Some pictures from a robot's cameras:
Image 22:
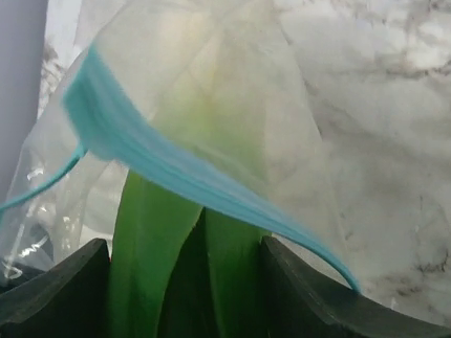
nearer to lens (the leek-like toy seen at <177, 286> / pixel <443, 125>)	The leek-like toy seen at <177, 286>
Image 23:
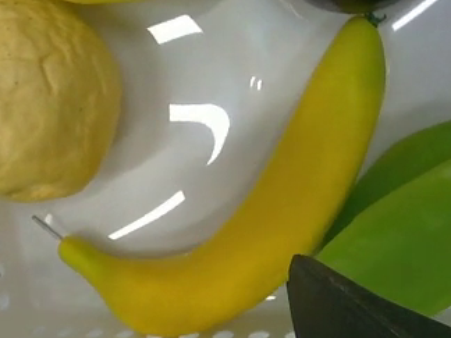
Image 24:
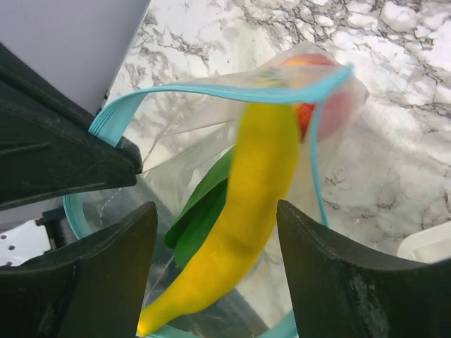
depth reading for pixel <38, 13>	0.439 m
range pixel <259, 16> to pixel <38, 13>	0.355 m
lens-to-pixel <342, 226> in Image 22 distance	0.255 m
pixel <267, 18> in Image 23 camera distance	0.222 m
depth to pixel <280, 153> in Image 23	0.208 m
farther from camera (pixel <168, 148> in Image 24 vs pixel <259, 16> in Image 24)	Pixel <168, 148> in Image 24
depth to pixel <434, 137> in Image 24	0.260 m
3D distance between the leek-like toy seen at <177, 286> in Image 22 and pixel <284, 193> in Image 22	0.178 m
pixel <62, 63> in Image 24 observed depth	0.505 m
